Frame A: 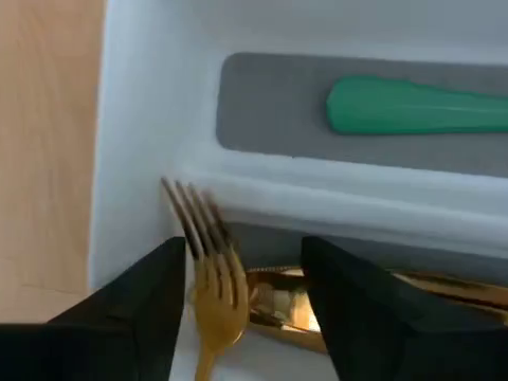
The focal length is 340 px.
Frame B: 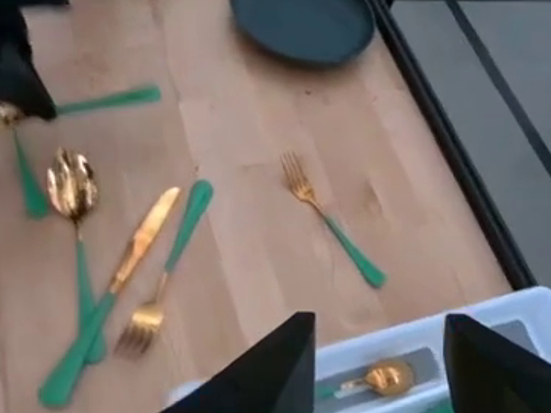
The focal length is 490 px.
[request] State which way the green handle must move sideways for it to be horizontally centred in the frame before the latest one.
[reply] left
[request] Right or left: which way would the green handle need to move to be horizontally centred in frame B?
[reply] right
